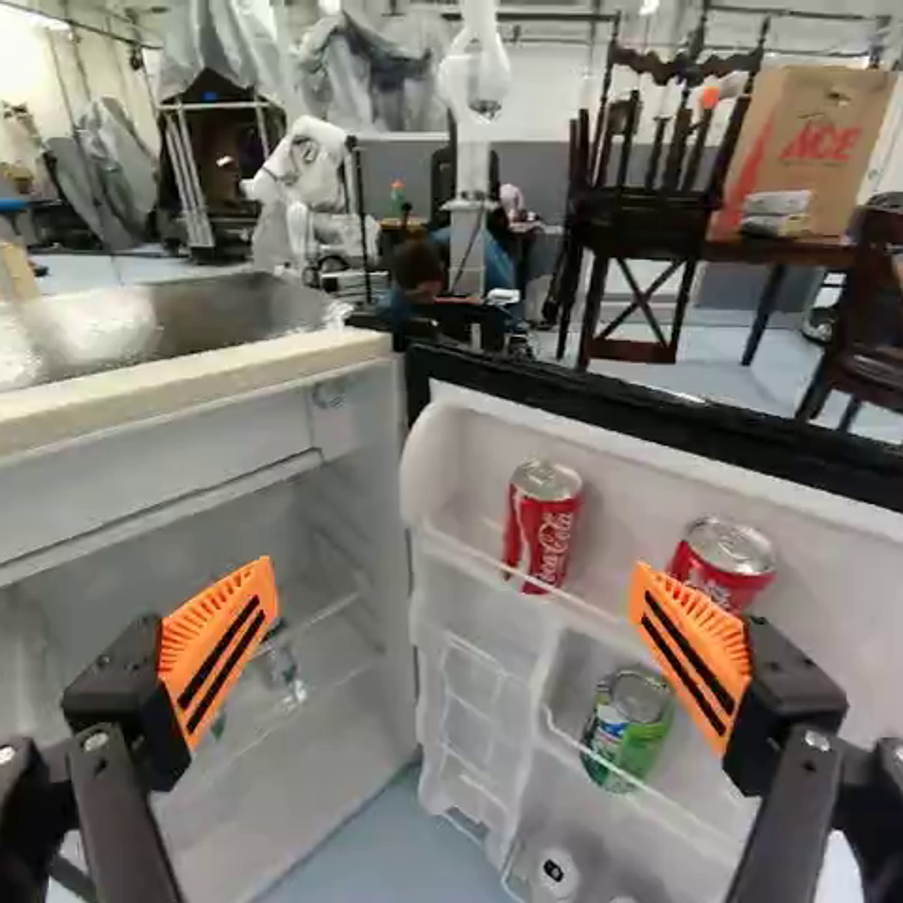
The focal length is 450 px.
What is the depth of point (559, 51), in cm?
623.7
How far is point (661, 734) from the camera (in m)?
0.38
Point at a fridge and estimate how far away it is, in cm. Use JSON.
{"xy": [19, 522], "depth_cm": 33.3}
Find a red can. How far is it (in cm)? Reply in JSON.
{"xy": [546, 490], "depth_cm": 33.7}
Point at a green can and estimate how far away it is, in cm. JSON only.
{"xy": [631, 719], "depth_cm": 37.5}
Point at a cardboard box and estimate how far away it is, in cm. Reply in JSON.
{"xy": [813, 121], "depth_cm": 179.8}
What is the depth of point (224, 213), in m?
5.19
